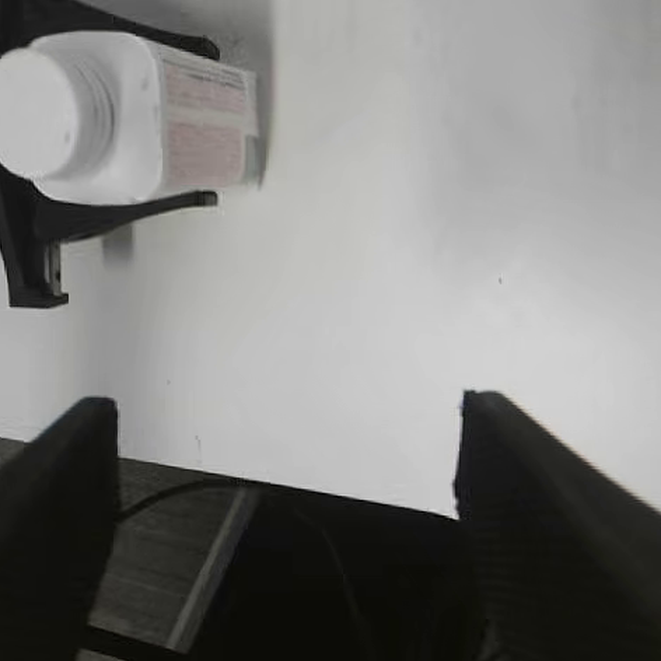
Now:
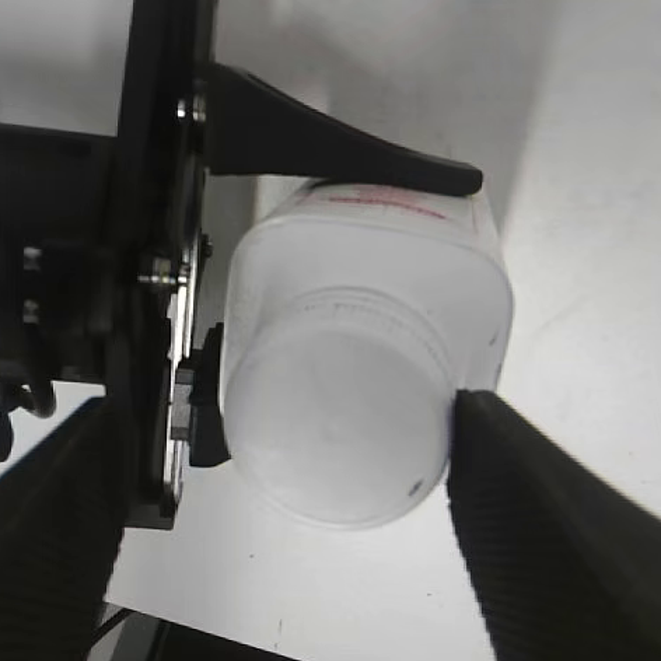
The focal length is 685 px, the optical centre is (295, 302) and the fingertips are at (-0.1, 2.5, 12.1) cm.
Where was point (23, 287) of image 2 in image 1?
out of view
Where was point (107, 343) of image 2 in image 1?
out of view
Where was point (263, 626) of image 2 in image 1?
[188, 445]
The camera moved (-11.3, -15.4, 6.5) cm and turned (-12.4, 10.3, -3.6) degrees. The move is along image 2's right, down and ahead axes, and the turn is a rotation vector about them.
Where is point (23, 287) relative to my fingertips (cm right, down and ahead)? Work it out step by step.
Match in image 1: out of view, so can't triangulate
Estimated depth ≈ 15.4 cm
Right of the camera = (x - centre x) * depth / focal length = (23 - 295) * 15.4 / 685 = -6.1 cm
Down from the camera = (y - centre y) * depth / focal length = (287 - 302) * 15.4 / 685 = -0.3 cm
From the fingertips = (right, down, depth) - fingertips = (-6.1, -0.3, 15.4) - (-0.1, 2.5, 12.1) = (-6.0, -2.8, 3.3) cm
Would the fingertips close on that exact spot? no
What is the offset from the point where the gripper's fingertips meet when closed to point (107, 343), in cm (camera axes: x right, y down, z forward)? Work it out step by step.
Match in image 1: out of view, so can't triangulate
Estimated depth ≈ 16.7 cm
Right of the camera = (x - centre x) * depth / focal length = (107 - 295) * 16.7 / 685 = -4.6 cm
Down from the camera = (y - centre y) * depth / focal length = (343 - 302) * 16.7 / 685 = 1.0 cm
From the fingertips = (right, down, depth) - fingertips = (-4.6, 1.0, 16.7) - (-0.1, 2.5, 12.1) = (-4.5, -1.5, 4.6) cm
Would the fingertips close on that exact spot? no
